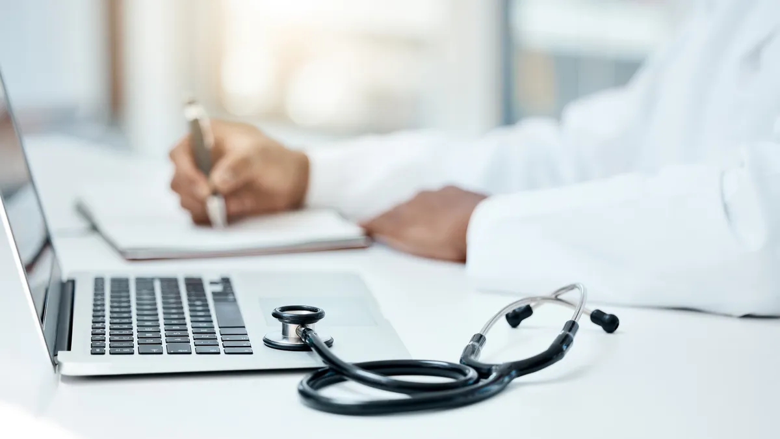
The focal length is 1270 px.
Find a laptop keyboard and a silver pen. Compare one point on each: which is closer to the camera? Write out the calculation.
Laptop keyboard: at (165, 318), depth ≈ 88.5 cm
Silver pen: at (204, 158), depth ≈ 124.9 cm
Comparison: 88.5 < 124.9
Answer: laptop keyboard
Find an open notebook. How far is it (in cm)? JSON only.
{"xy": [187, 239], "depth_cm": 117.2}
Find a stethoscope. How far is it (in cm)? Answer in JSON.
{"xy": [422, 393], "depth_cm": 77.2}
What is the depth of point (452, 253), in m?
1.12
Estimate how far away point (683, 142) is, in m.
1.19
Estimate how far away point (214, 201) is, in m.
1.24
